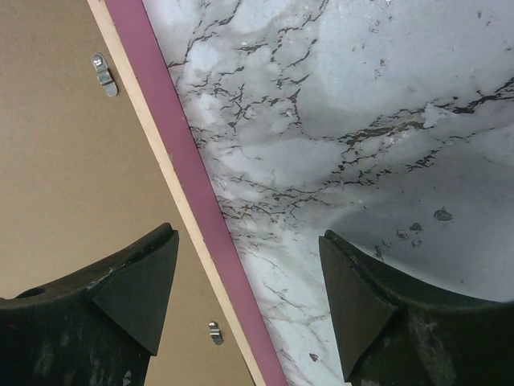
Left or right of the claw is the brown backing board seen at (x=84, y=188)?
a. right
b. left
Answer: b
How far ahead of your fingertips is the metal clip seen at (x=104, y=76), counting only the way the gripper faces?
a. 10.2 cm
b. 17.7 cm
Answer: a
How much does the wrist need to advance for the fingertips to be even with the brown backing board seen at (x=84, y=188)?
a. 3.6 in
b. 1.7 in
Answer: a
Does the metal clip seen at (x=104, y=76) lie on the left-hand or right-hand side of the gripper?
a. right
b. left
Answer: b
